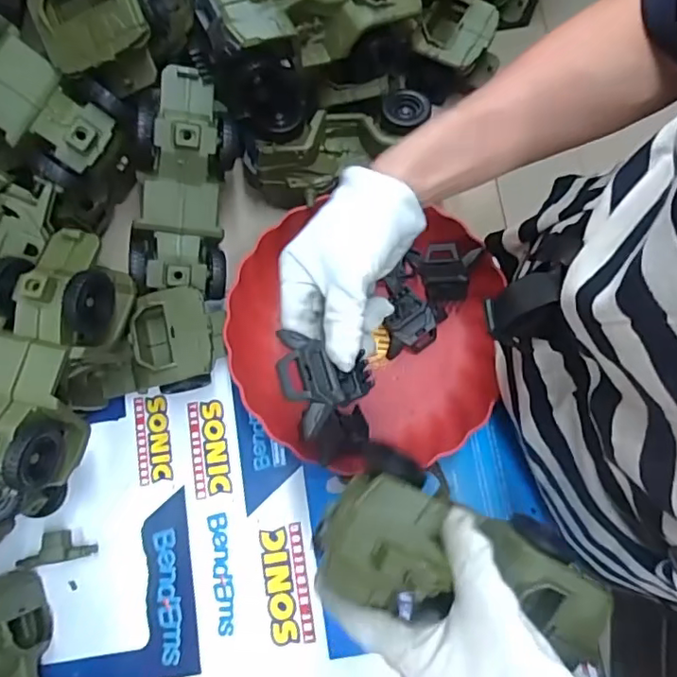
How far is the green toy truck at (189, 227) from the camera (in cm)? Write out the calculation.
Endpoints: (191, 67), (170, 384)
Physical span ≈ 26.8 cm
Span in pixels = √((191 - 170)² + (384 - 67)²) = 318 px
Focal length ≈ 570 px
Depth = focal length × physical span / span in pixels = 570 × 26.8 / 318 = 48.0 cm
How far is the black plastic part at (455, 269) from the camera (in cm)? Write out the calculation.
Endpoints: (420, 262), (477, 262)
Physical span ≈ 5.2 cm
Span in pixels = 477 - 420 = 57 px
Depth = focal length × physical span / span in pixels = 570 × 5.2 / 57 = 52.0 cm
